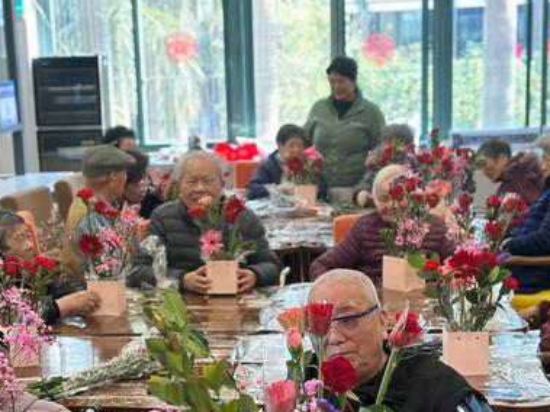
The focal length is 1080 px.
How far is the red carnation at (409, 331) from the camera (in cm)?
192.6
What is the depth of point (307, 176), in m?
6.840
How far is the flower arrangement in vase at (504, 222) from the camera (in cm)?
468.0
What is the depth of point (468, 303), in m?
3.127
